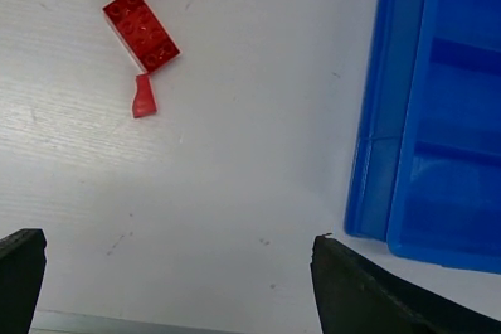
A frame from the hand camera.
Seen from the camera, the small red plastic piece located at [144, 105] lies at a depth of 0.399 m.
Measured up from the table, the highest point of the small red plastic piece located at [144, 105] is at 0.016 m.
